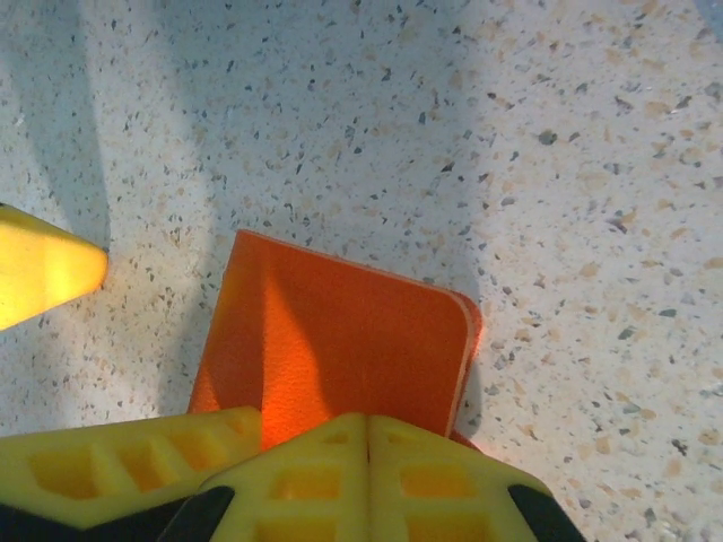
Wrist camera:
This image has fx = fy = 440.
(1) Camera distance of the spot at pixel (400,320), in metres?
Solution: 0.095
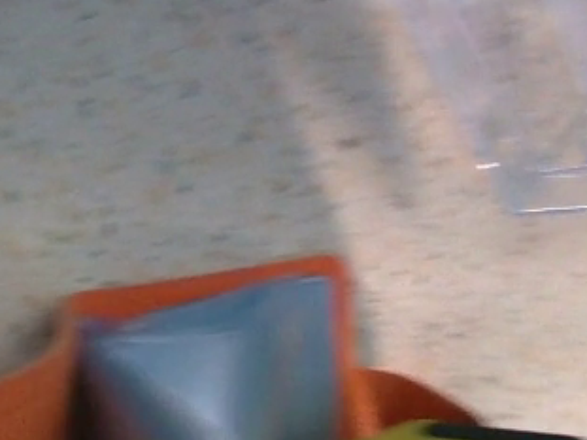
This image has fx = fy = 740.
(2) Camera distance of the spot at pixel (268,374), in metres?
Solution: 0.162
